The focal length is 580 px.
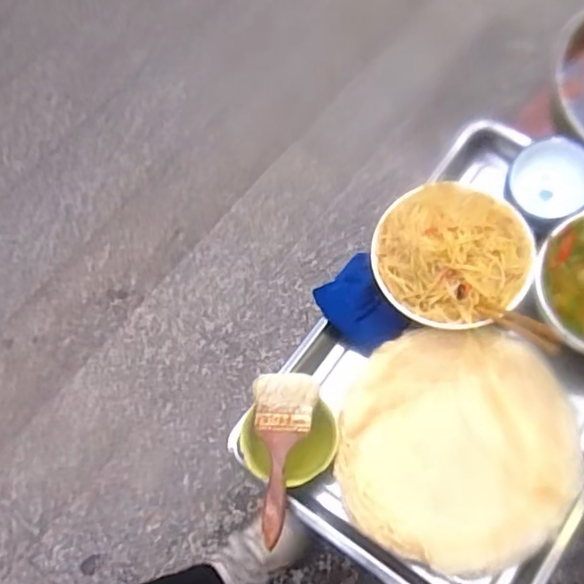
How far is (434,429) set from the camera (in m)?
0.682

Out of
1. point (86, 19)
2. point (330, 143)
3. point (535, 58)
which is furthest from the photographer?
point (86, 19)

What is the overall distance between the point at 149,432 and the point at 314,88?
1095mm

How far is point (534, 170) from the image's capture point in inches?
29.32

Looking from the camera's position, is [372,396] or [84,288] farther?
[84,288]

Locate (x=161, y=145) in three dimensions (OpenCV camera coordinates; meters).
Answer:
(-0.349, -0.416, 1.822)

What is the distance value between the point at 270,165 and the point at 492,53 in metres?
0.668

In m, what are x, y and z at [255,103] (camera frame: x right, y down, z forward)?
(-0.084, -0.550, 1.819)

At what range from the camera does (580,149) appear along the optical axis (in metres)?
0.705

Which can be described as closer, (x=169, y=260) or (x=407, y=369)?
(x=407, y=369)

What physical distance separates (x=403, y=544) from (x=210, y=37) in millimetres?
1844

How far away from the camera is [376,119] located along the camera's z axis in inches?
63.41

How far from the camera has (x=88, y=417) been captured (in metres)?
1.494

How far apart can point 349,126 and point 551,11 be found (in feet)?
1.956

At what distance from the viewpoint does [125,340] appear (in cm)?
154.9

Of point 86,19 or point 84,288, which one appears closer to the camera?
point 84,288

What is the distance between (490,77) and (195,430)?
1.135m

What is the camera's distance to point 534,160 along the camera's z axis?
0.737 m

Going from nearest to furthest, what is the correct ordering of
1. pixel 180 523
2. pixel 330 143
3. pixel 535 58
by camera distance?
pixel 180 523 < pixel 535 58 < pixel 330 143

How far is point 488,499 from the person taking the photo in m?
0.627

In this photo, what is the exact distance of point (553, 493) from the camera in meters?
0.602

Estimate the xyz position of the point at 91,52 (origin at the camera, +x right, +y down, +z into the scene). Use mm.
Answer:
(-602, -753, 2076)

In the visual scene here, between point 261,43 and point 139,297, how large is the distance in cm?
93.1
